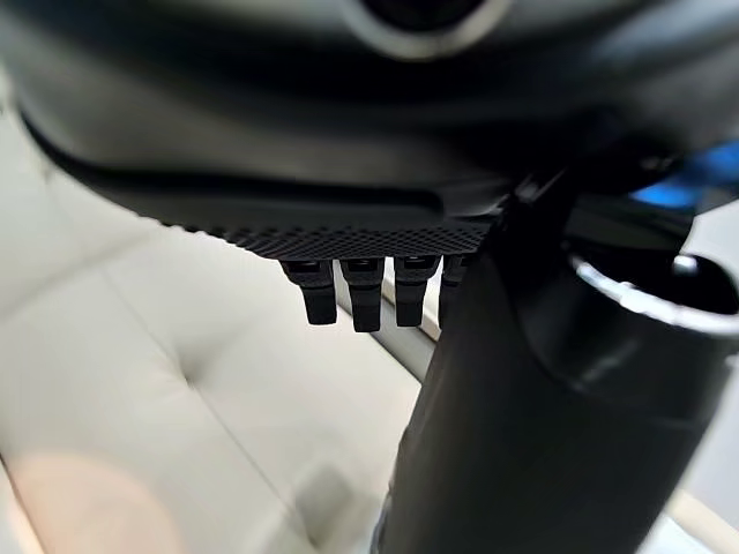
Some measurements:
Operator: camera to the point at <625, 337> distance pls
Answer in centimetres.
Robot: Its depth is about 5 centimetres.
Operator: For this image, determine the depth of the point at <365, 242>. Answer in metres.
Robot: Close to 0.07 metres.
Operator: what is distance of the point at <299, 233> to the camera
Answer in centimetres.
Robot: Around 7 centimetres.
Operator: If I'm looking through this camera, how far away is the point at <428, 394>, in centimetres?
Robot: Estimated at 8 centimetres.
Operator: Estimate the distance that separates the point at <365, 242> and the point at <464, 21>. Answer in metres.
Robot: About 0.04 metres.
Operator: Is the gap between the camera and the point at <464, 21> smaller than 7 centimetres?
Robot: yes
